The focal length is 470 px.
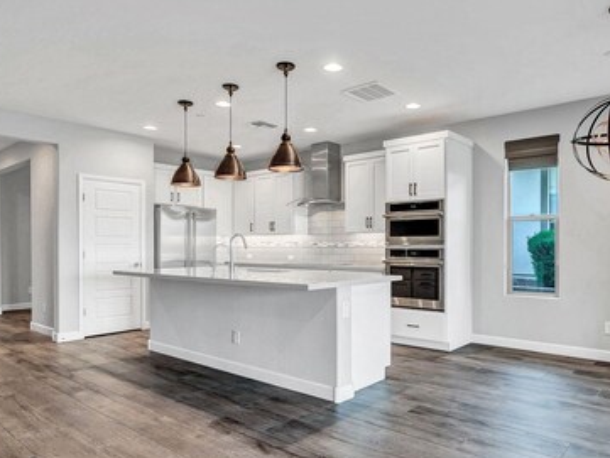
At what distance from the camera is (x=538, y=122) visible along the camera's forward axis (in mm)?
5069

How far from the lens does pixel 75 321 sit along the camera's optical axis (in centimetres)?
627

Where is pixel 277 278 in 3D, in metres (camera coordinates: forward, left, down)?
(4.04, 0.21, 0.42)

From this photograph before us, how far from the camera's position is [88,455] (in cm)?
281

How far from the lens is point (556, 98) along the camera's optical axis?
185 inches

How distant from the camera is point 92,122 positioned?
6.21 metres

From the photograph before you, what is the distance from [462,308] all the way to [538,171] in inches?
70.6

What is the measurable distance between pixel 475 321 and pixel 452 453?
316cm

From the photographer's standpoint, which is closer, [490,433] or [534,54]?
[490,433]

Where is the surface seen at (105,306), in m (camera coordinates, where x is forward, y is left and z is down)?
(6.57, 2.61, 1.05)

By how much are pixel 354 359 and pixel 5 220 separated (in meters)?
8.11

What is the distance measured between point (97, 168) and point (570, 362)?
612cm

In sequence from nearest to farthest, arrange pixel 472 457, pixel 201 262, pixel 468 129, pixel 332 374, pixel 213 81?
pixel 472 457
pixel 332 374
pixel 213 81
pixel 468 129
pixel 201 262

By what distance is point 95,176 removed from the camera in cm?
647

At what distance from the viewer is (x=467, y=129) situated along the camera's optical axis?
571 centimetres

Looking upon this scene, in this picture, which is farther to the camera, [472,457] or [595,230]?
[595,230]

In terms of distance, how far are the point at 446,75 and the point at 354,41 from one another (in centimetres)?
108

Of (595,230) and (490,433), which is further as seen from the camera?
(595,230)

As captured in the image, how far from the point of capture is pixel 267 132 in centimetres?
645

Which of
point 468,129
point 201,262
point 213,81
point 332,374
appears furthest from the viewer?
point 201,262

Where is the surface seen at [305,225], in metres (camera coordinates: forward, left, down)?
(7.44, -0.04, -0.04)

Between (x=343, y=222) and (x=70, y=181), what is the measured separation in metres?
3.61

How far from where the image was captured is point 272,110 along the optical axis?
543 cm
